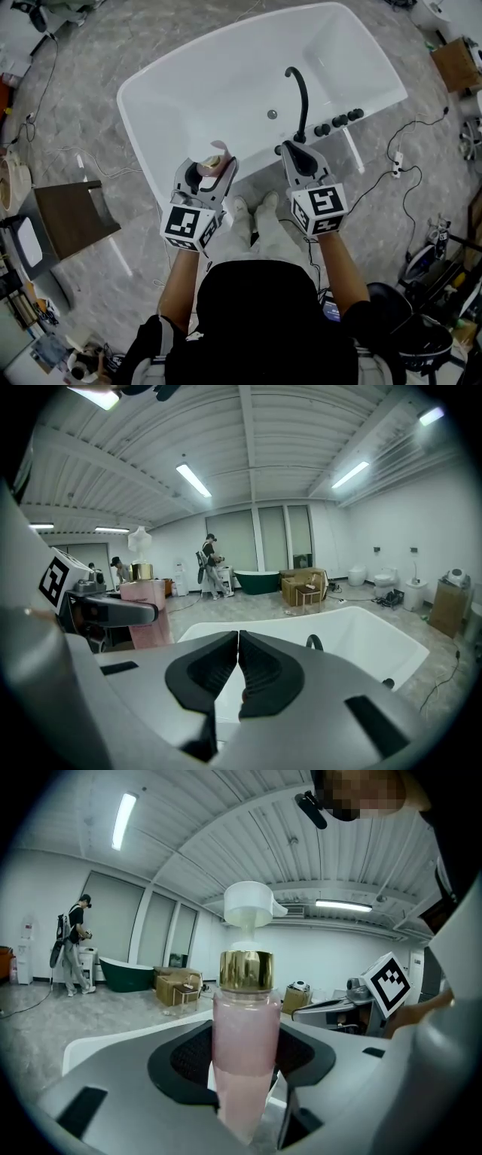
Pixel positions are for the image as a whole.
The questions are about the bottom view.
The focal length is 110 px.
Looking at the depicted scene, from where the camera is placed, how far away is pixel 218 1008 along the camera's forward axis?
0.080 meters

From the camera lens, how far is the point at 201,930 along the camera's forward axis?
3.955 meters

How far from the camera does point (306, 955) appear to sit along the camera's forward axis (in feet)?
10.628

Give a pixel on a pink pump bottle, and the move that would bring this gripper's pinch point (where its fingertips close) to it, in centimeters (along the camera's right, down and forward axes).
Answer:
(242,1048), offset (-0.7, 1.2, -3.6)

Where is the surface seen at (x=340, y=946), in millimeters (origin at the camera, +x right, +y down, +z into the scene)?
(2916, -478, 2702)

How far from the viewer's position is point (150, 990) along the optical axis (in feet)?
7.623

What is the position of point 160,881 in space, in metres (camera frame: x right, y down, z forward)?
(-2.149, -2.172, 2.286)

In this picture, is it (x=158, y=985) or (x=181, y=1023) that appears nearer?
(x=181, y=1023)

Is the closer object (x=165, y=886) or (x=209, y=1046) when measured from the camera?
(x=209, y=1046)

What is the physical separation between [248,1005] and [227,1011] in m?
0.016

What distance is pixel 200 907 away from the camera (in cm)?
373.3

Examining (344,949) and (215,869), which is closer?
(215,869)

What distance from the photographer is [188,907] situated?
342.2cm

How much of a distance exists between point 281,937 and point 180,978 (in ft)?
10.624

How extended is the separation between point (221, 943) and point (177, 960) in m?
1.978

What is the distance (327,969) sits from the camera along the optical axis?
289.5 centimetres

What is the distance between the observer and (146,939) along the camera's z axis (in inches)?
102.08

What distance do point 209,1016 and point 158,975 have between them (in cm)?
214.2
